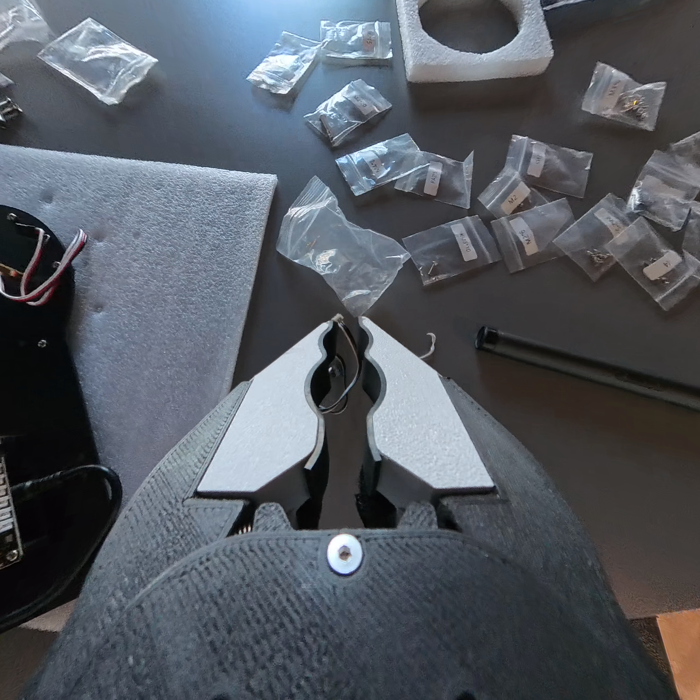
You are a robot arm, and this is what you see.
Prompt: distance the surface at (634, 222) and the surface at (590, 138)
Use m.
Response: 0.079 m

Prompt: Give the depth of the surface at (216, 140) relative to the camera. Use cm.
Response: 23.8 cm

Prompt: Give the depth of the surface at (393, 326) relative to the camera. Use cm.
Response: 20.5 cm

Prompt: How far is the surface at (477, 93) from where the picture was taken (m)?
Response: 0.246 m

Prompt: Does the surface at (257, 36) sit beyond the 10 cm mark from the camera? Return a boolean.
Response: true

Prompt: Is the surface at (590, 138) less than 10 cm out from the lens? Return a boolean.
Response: false

